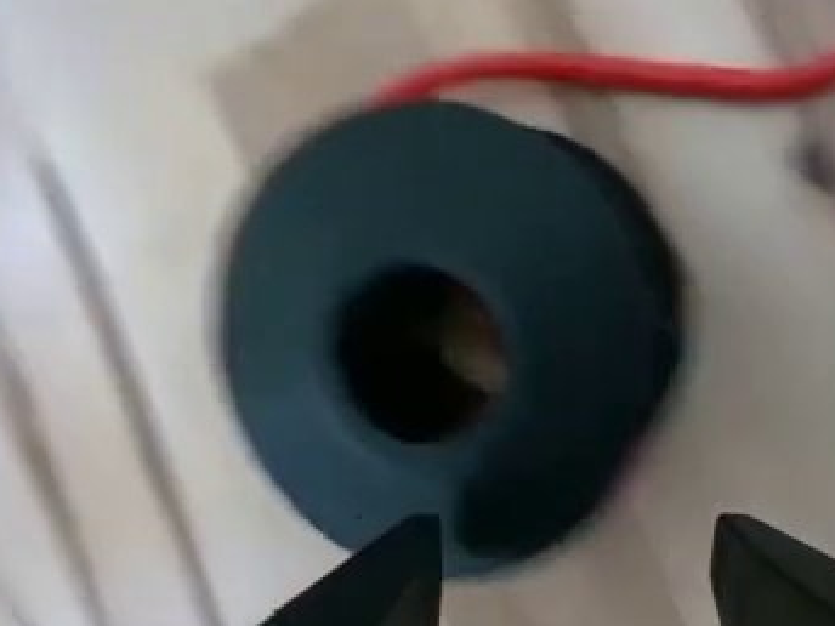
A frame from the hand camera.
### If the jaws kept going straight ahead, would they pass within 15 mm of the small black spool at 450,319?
no

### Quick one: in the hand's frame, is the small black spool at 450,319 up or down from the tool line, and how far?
up by 22 mm

